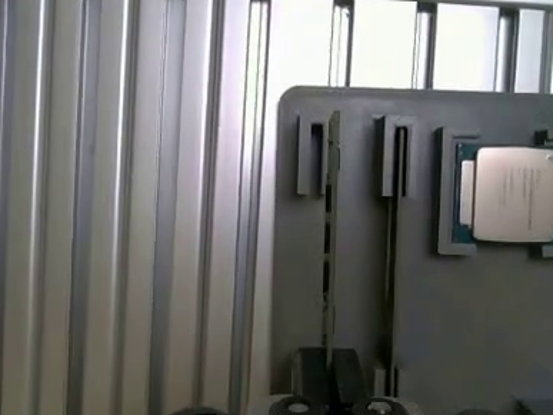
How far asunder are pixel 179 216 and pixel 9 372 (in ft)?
0.364

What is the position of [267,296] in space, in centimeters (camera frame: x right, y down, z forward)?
(-0.4, 4.2, 26.8)

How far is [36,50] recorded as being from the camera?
26.5cm

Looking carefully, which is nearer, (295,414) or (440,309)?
(295,414)

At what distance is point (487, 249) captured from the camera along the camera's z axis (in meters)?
0.261

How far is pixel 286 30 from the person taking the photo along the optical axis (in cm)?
26.5

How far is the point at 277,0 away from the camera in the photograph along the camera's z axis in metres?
0.265

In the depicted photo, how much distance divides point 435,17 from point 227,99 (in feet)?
0.349

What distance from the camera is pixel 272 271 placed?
26.8cm

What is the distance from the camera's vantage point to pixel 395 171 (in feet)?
0.794

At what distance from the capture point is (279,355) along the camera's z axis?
267mm

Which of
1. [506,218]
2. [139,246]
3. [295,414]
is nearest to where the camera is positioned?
[295,414]

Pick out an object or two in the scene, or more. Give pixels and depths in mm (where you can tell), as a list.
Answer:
- processor chip (513, 192): 247 mm
- grey holder block (496, 325): 263 mm
- ram (327, 262)

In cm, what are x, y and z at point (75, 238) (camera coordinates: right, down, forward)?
(-9.6, 1.5, 26.9)

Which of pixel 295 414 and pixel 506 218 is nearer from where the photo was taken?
pixel 295 414

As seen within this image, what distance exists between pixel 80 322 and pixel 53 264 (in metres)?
0.031

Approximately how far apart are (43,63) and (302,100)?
0.124 meters

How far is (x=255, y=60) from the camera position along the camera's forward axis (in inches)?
10.53
